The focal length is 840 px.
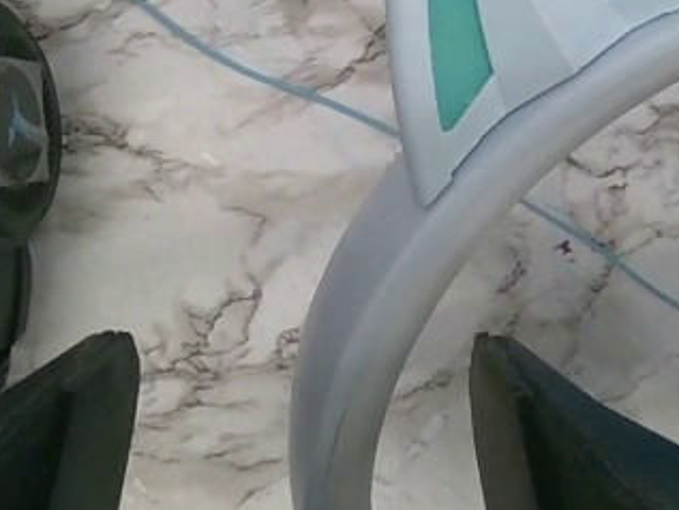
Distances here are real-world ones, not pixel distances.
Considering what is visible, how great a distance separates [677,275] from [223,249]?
179 mm

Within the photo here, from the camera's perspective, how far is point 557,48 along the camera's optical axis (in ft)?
0.361

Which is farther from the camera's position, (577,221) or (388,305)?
(577,221)

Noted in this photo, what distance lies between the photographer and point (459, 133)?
0.371ft

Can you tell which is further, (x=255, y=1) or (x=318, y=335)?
(x=255, y=1)

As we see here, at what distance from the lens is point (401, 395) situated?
334mm

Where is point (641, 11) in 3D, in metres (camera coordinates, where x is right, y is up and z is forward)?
(0.040, 0.032, 0.110)

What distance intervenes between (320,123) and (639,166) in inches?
4.95

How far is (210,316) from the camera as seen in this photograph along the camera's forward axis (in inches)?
13.05

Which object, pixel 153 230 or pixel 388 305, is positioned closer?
pixel 388 305

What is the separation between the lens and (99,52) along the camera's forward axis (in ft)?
1.061

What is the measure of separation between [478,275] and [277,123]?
98mm

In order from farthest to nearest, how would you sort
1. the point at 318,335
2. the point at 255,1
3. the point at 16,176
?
the point at 255,1 → the point at 16,176 → the point at 318,335

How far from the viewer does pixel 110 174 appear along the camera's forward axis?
32.7cm

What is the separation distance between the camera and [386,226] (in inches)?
4.97

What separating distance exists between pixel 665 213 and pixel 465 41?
24.5 cm

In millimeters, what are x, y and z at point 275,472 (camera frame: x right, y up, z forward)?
(-26, -87, 336)

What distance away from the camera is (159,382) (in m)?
0.333

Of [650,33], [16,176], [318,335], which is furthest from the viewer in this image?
[16,176]

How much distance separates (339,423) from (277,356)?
8.17 inches

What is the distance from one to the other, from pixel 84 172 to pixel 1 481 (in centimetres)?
25.1

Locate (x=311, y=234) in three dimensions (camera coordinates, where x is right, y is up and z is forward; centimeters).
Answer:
(-1.1, 0.8, 32.9)

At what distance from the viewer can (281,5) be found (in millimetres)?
322
